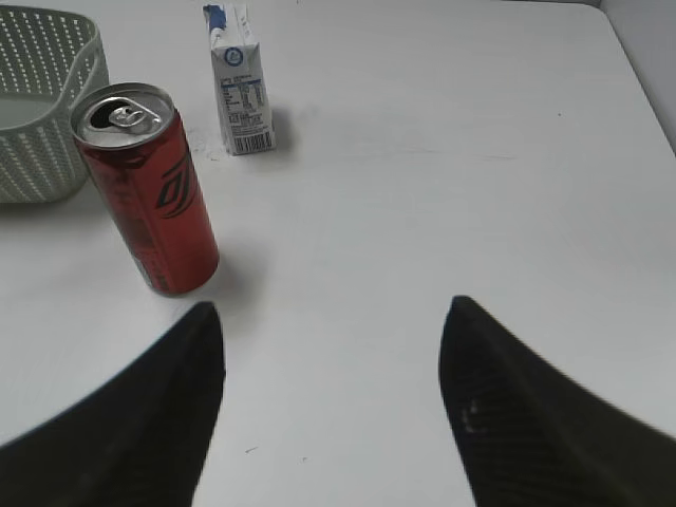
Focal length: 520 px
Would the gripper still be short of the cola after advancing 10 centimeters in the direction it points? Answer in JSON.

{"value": true}

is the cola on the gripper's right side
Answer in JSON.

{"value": false}

